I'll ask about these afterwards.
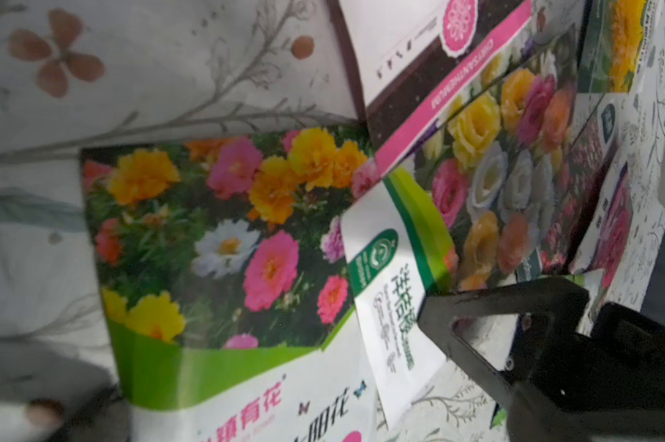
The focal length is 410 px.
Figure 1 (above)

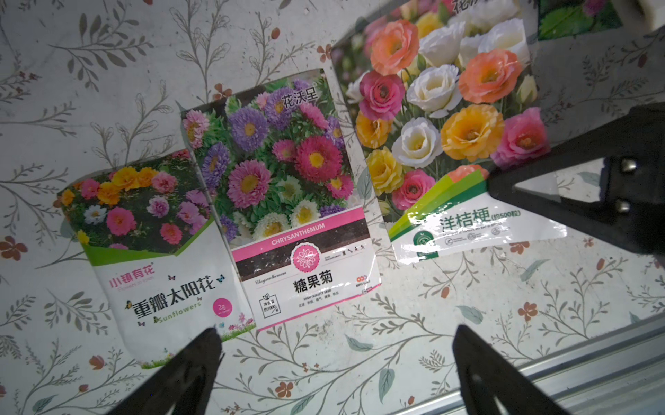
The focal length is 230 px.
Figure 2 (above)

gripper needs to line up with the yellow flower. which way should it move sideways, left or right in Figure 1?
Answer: left
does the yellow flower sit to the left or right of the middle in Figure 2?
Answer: right
